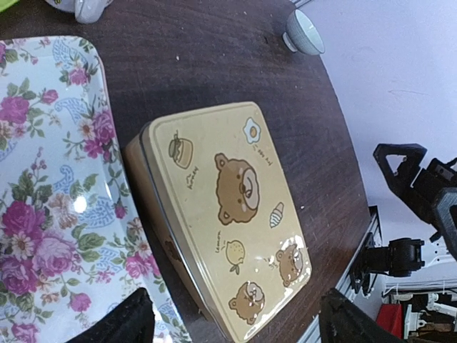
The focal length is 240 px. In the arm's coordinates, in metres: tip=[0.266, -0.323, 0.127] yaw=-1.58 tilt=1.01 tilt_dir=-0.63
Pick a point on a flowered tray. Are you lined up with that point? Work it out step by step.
Flowered tray: pixel (76, 255)
Going straight down, the gripper lands at: (144, 278)
Error right in the image ≈ -0.053 m
Error up in the image ≈ 0.013 m
Image right, in the arm's axes = (cos(yaw), sin(yaw)) = (cos(-1.58), sin(-1.58)) = (-0.009, -1.000)
Image up, in the arm's axes = (-sin(yaw), cos(yaw)) = (1.000, -0.009)
Move = error right × image right + error up × image up = -0.053 × (-0.009, -1.000) + 0.013 × (1.000, -0.009) = (0.013, 0.053) m
New position = tip + move = (0.266, -0.323) + (0.013, 0.053) = (0.279, -0.270) m
Distance to move = √(0.013² + 0.053²) = 0.055 m
Lined up (within 0.02 m)? 0.055 ≥ 0.02, so no
